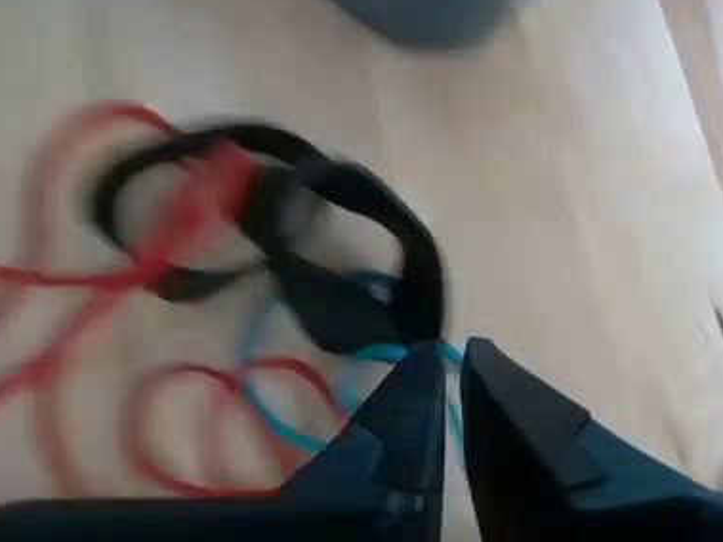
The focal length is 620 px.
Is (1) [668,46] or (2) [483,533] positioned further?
(1) [668,46]

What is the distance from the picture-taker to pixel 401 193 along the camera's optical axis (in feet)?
0.503

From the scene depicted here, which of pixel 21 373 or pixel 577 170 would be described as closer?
pixel 21 373

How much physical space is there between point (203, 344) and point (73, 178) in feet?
0.165

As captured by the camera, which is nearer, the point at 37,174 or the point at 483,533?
the point at 483,533

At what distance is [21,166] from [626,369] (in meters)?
0.152

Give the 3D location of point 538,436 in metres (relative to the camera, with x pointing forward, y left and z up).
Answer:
(0.068, -0.020, -0.018)

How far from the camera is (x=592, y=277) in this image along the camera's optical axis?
0.498ft

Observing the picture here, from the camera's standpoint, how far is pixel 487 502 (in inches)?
3.29

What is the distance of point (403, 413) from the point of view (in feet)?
0.245

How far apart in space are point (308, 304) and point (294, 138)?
0.044 metres

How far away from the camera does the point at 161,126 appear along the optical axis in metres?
0.152

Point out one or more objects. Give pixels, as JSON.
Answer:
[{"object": "thin teal band", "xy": [281, 428]}]

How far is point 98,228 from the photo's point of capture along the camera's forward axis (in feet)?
0.479

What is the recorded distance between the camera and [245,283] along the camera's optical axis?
0.145 m

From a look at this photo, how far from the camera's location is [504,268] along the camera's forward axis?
0.151 metres

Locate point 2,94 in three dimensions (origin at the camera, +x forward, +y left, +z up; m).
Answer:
(0.152, 0.085, 0.042)

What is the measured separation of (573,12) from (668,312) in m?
0.087
